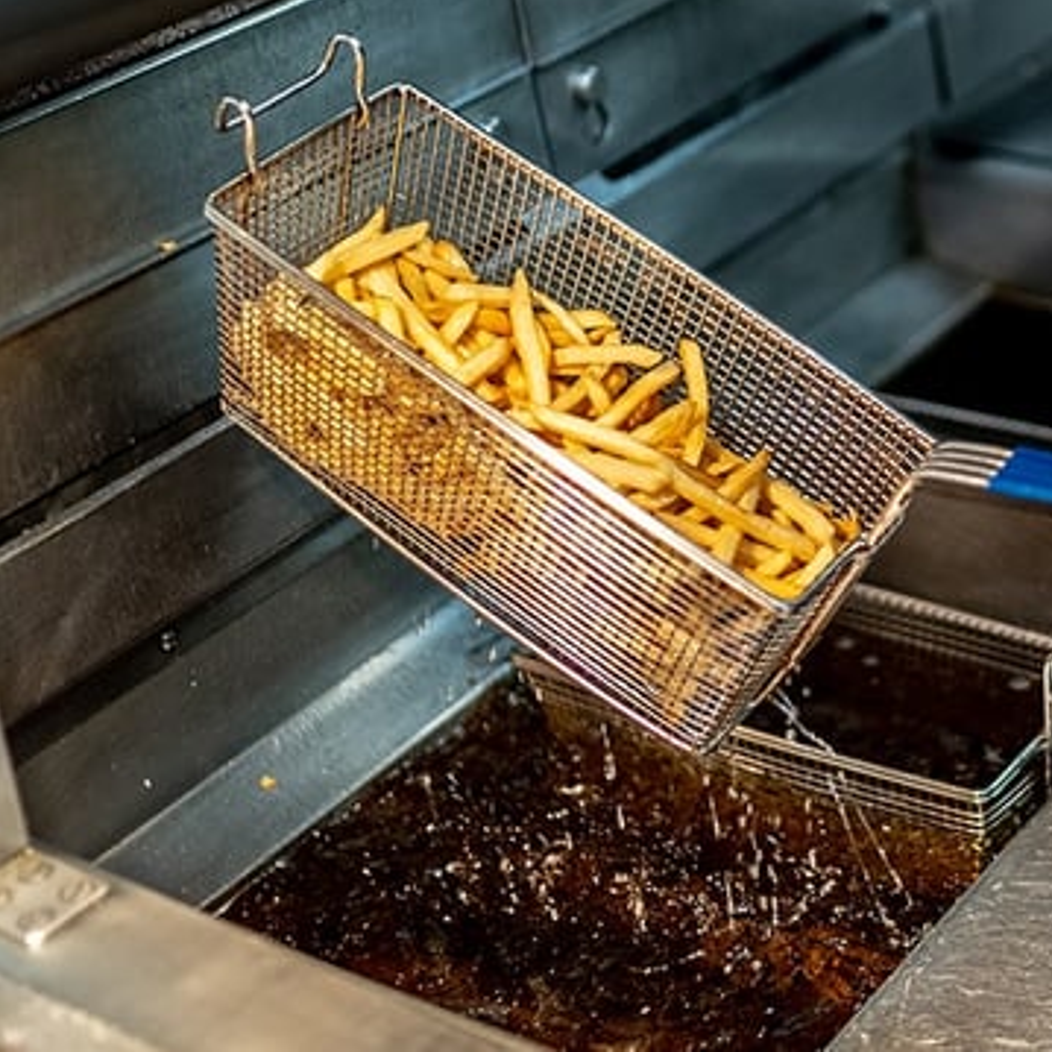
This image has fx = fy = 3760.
<question>Is the wire mesh basket at [493, 461] more than 10 centimetres wide, edge to edge?</question>
<answer>yes</answer>
<question>How long is the wire mesh basket at [493, 461] in actual size? Reply in plain English.</question>
<answer>37 centimetres end to end.</answer>
